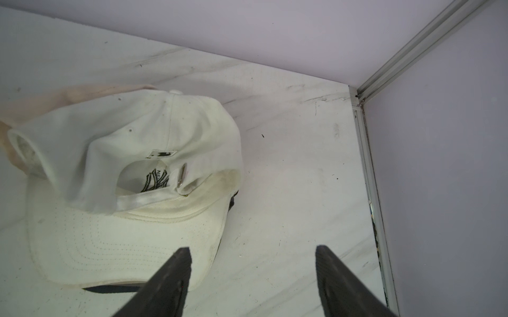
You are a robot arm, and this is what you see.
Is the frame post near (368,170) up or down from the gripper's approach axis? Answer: Down
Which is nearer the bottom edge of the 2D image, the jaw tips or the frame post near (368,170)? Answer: The jaw tips
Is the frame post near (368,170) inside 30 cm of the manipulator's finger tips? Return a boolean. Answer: False
